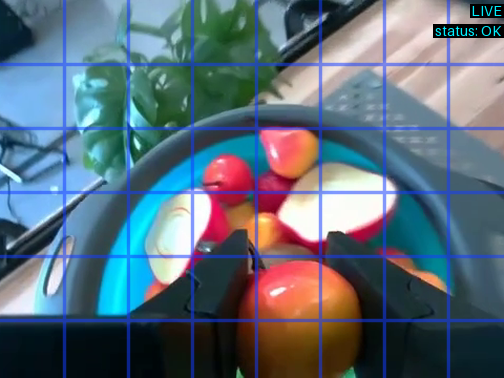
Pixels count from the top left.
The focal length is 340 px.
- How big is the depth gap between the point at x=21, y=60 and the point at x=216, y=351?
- 210 cm.
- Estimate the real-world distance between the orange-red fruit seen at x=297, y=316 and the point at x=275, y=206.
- 14 cm.
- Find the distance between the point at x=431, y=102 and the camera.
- 45 cm.
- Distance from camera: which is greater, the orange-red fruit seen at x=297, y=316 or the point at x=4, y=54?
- The point at x=4, y=54.
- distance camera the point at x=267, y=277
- 8 cm.
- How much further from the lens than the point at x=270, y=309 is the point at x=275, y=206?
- 13 cm.
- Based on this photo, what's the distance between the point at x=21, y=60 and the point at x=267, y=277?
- 269 cm.
